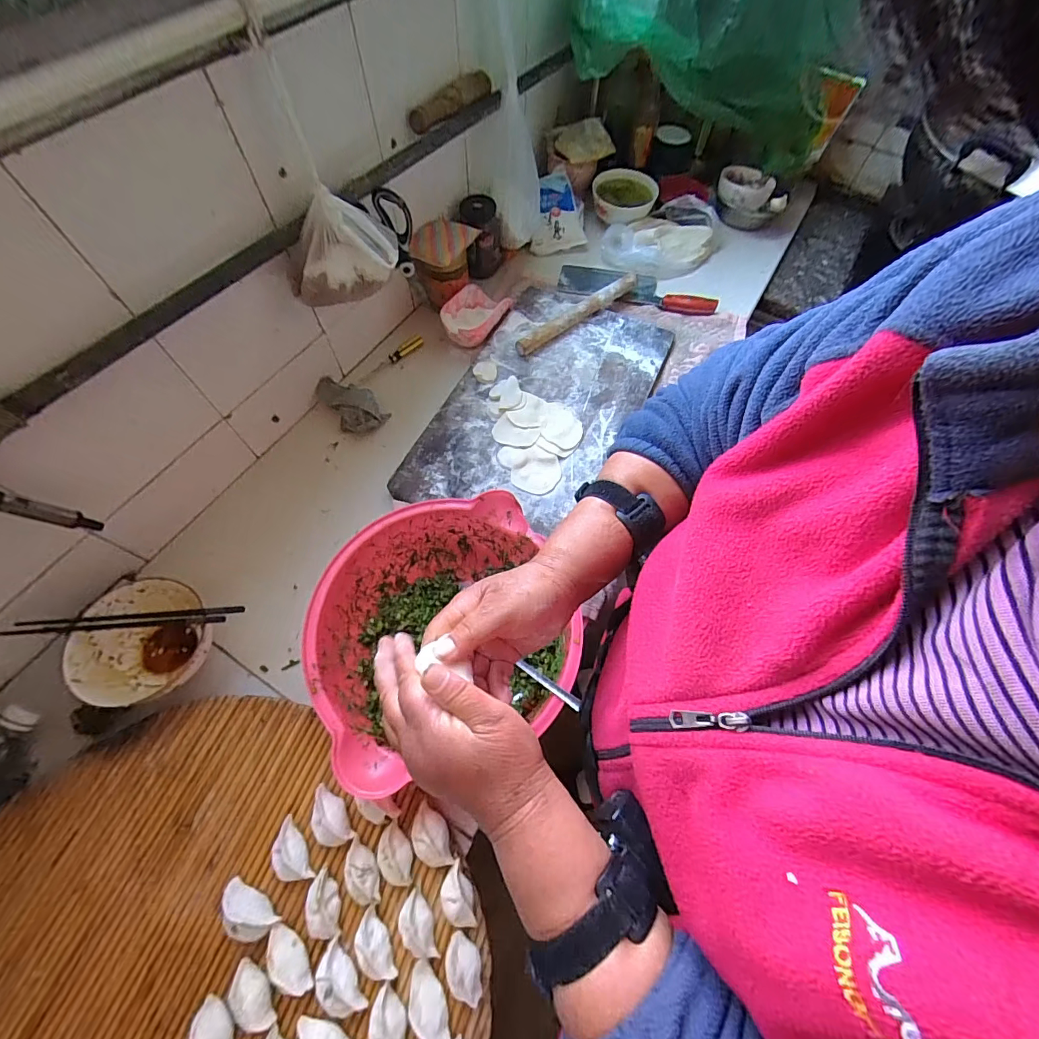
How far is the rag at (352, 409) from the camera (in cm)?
71.9
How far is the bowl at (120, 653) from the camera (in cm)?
51.7
